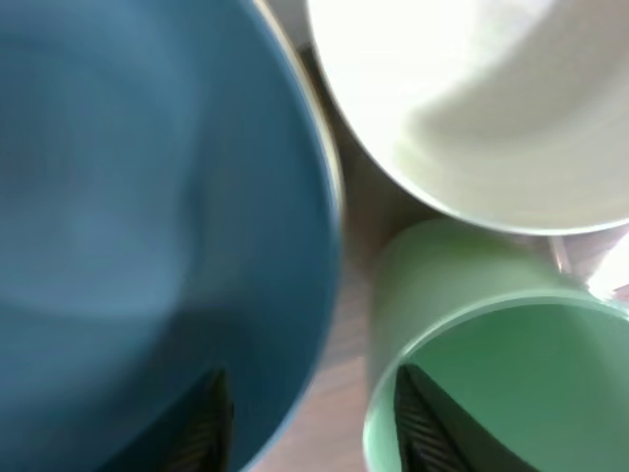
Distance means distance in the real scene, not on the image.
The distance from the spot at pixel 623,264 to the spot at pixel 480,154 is 10.7 cm.
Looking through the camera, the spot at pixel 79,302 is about 16.2 cm away.
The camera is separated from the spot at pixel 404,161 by 10.9 cm.
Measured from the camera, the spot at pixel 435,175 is 11.3 cm away.
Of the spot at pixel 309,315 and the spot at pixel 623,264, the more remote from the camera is the spot at pixel 623,264.
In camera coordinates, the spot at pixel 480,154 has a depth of 12.8 cm.
